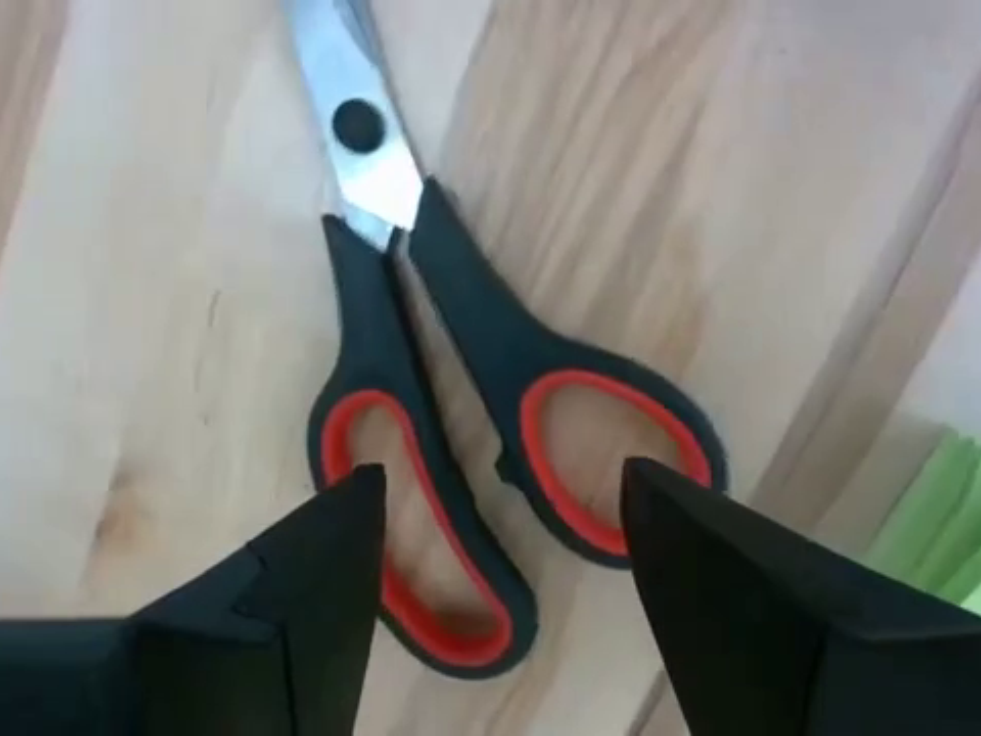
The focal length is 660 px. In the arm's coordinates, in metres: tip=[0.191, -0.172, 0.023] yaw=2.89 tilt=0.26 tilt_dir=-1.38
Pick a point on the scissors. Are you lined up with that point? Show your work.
Scissors: pixel (524, 360)
Spot straight below the gripper: (507, 447)
Gap right in the picture ≈ 0.004 m
Gap up in the picture ≈ 0.018 m
Picture right, in the arm's axes = (cos(yaw), sin(yaw)) = (cos(2.89), sin(2.89)) = (-0.969, 0.249)
Picture up, in the arm's axes = (-sin(yaw), cos(yaw)) = (-0.249, -0.969)
Move = gap right × picture right + gap up × picture up = 0.004 × (-0.969, 0.249) + 0.018 × (-0.249, -0.969) = (-0.008, -0.016) m
New position = tip + move = (0.191, -0.172) + (-0.008, -0.016) = (0.183, -0.188) m
Length of the move = √((-0.008)² + (-0.016)²) = 0.018 m
Lined up (within 0.02 m)? 0.018 < 0.02, so yes
